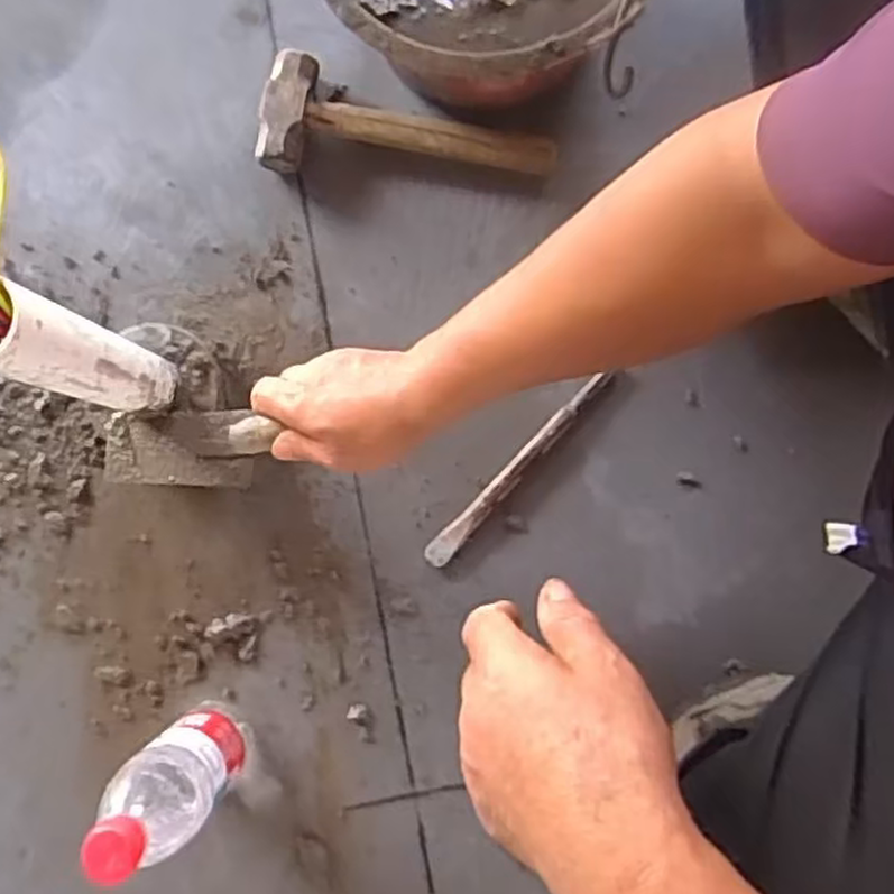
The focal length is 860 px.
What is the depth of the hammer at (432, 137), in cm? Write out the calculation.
Edges: (269, 75), (549, 175)
Real size across the view ≈ 26.0 cm
Apparent size = √((549 - 269)² + (175 - 75)²) = 297 px
Distance = focal length · real size / apparent size = 860 · 26.0 / 297 = 75.3 cm
